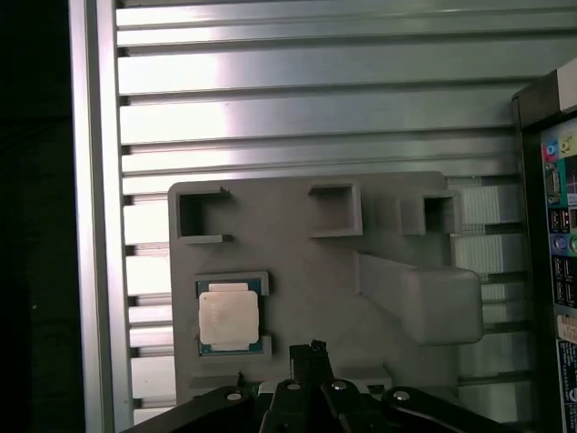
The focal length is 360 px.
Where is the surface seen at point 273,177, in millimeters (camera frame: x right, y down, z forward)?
(-11, -30, 283)

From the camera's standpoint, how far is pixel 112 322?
280 millimetres

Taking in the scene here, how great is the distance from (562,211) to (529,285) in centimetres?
6.1

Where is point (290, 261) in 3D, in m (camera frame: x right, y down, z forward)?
(0.001, 0.035, 0.280)

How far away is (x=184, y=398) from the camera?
10.66 inches

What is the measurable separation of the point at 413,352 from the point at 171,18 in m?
0.33

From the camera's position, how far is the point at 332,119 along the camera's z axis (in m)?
0.29

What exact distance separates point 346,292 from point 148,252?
15.9cm

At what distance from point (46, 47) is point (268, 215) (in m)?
1.23

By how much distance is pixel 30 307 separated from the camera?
107.4 centimetres

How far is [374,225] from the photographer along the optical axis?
0.28 meters

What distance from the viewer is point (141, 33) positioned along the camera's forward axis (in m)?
0.29

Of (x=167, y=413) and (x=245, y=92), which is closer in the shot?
(x=167, y=413)

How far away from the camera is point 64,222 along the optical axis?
108.9 cm

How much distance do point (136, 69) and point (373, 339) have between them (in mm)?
285

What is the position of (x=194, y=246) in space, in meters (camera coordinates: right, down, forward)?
(-0.072, 0.024, 0.278)

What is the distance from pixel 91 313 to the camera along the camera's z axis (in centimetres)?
28.0

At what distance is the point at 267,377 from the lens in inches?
10.85

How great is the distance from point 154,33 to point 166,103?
0.06 metres

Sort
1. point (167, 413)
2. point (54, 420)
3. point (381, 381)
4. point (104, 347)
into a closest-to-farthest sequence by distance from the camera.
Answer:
point (167, 413), point (381, 381), point (104, 347), point (54, 420)

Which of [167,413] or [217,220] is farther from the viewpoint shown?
[217,220]

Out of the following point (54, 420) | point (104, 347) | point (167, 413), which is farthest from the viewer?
point (54, 420)

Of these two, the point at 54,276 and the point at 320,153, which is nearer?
the point at 320,153
